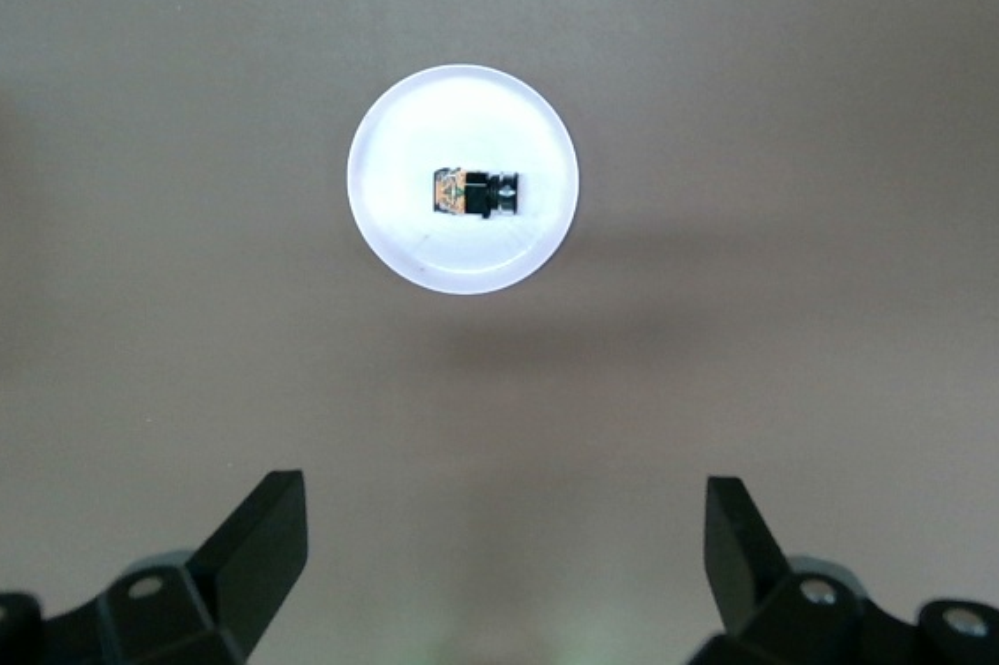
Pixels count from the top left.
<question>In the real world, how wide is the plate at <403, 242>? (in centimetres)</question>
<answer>18.6</answer>
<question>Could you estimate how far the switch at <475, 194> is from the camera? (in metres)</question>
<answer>0.551</answer>
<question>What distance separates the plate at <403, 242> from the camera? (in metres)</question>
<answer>0.570</answer>
